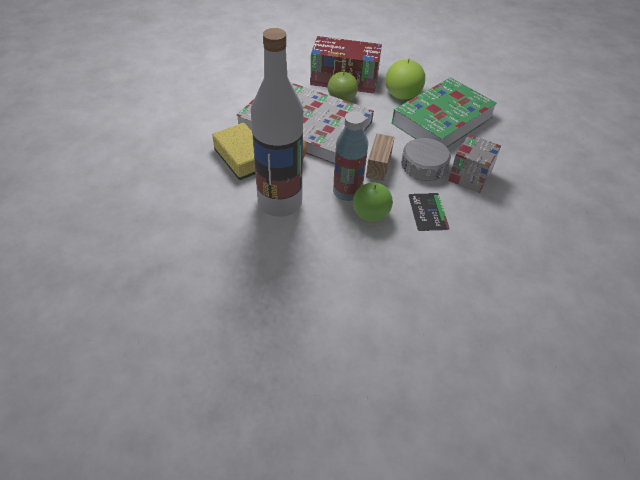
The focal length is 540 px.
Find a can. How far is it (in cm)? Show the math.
Position in the image: (425, 159)
Edge pixels: (402, 154), (448, 163)
Span in pixels = sqrt((448 - 402)^2 + (163 - 154)^2) = 47 px
Real span ≈ 8.2 cm
Distance from the camera = focal length * real span / span in pixels = 540 * 8.2 / 47 = 94.2 cm
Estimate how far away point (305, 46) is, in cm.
124.3
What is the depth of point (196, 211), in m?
0.891
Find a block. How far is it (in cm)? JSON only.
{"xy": [379, 157], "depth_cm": 93.1}
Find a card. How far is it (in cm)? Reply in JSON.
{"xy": [428, 212], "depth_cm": 90.6}
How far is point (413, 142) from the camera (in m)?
0.972
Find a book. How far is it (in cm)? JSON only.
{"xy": [444, 112], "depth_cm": 103.5}
